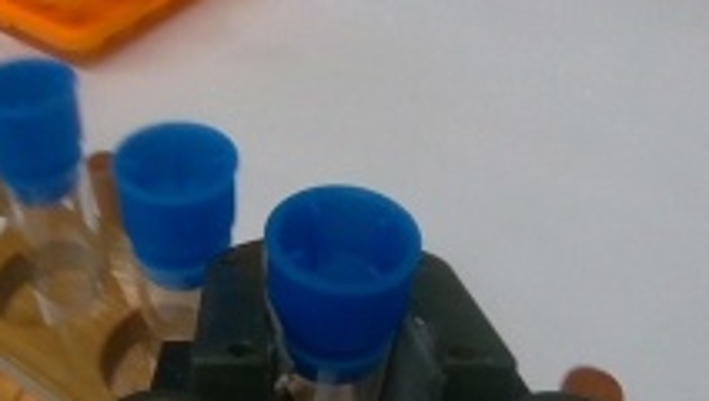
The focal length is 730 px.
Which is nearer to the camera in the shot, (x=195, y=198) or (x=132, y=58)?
(x=195, y=198)

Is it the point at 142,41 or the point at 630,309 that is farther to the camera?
the point at 142,41

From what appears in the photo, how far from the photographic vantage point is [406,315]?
0.086m

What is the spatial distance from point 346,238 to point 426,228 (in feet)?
0.567

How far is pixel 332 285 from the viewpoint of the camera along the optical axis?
7.8cm

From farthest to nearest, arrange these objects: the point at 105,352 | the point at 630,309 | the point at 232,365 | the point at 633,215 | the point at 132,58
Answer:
the point at 132,58, the point at 633,215, the point at 630,309, the point at 105,352, the point at 232,365

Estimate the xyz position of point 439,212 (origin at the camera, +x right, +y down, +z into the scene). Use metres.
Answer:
(0.029, 0.005, 0.265)

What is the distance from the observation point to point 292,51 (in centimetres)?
34.2

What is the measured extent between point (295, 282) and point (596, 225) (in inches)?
7.91

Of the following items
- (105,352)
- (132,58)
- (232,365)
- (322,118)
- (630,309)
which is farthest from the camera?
(132,58)

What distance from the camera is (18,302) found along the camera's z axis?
0.132 m

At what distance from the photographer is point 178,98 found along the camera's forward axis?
317mm

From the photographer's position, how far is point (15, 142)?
4.01 inches

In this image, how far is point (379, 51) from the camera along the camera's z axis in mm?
340

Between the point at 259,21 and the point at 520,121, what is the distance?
0.138 metres

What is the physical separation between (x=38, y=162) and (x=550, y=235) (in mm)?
189

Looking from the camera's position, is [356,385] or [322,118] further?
[322,118]

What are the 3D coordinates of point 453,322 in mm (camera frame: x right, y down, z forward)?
(11, 14, 84)

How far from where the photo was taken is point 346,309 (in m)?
0.078

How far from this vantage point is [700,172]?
27.9 centimetres

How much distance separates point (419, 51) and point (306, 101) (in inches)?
2.38

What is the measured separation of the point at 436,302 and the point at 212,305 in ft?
0.088

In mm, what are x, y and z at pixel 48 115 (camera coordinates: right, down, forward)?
(-44, -13, 102)
